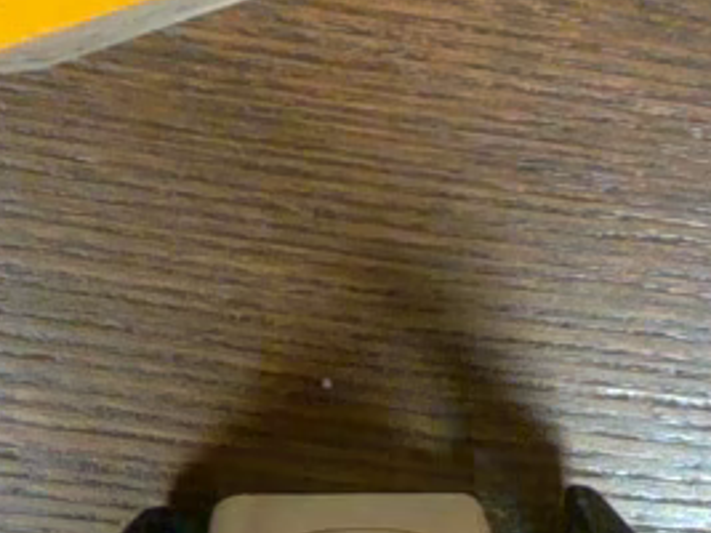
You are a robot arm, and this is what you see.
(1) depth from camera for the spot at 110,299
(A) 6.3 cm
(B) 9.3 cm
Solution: (B)
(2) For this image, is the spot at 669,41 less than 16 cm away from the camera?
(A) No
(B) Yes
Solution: (B)
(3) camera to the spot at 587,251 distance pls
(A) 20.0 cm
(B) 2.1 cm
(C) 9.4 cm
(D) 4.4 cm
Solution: (C)
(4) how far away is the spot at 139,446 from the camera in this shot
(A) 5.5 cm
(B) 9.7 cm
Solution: (B)
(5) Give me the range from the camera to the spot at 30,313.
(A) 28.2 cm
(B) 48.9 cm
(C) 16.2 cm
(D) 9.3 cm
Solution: (D)
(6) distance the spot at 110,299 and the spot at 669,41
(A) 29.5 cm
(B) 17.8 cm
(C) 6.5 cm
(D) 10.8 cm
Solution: (C)
